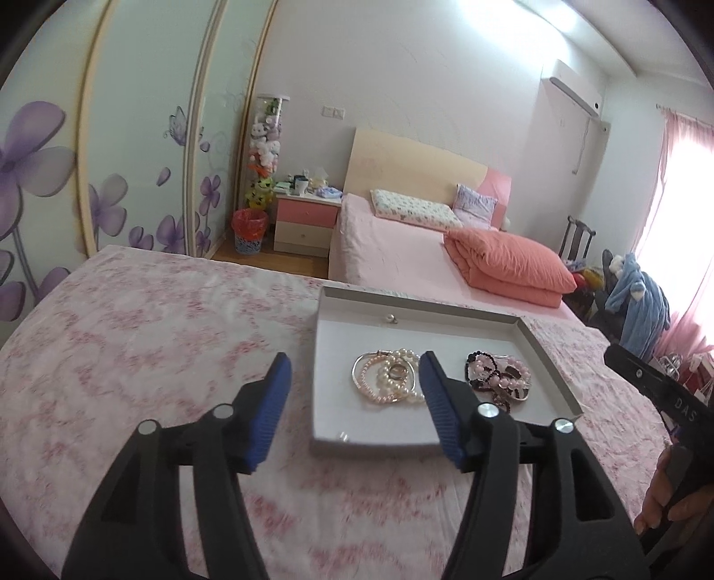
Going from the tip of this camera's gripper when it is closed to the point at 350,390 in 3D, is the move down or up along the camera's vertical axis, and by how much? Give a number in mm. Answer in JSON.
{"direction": "down", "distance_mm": 63}

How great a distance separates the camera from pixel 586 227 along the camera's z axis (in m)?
1.90

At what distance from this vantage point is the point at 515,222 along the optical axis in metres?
2.38

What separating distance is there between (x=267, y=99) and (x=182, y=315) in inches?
78.65

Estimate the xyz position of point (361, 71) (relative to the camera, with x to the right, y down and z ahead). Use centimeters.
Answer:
(3.9, -170.3, 162.2)

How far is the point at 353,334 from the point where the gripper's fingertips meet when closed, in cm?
19.8

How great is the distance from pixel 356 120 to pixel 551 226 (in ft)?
7.61

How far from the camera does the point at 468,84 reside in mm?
1676

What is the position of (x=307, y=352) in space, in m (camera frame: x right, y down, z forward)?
(-0.053, 0.067, 0.288)

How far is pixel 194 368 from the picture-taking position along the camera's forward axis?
0.750 feet

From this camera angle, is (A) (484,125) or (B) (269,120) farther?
(A) (484,125)

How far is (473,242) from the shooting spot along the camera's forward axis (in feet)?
4.21

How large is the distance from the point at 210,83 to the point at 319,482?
5.616 feet

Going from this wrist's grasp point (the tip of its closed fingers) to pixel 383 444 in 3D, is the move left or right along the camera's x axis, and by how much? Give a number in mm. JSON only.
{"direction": "right", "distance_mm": 20}

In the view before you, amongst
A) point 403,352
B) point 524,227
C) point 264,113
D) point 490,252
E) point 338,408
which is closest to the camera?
point 338,408

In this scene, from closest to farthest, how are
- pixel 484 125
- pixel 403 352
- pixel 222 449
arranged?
pixel 222 449 → pixel 403 352 → pixel 484 125

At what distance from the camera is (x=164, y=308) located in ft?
0.92

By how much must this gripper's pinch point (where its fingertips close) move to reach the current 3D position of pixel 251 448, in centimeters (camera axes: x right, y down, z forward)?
(-2.9, 0.9, -6.7)

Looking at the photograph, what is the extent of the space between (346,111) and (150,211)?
1597mm

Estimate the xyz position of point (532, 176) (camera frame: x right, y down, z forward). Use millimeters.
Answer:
(1739, -1132, 2130)

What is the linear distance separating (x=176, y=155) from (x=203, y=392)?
132.8 cm

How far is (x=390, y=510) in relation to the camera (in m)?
0.16

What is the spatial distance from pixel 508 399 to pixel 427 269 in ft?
3.50

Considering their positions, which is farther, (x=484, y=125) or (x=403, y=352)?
(x=484, y=125)

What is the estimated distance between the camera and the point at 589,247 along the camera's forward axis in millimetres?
2064

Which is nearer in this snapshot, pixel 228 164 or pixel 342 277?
pixel 342 277

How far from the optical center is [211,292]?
33.2cm
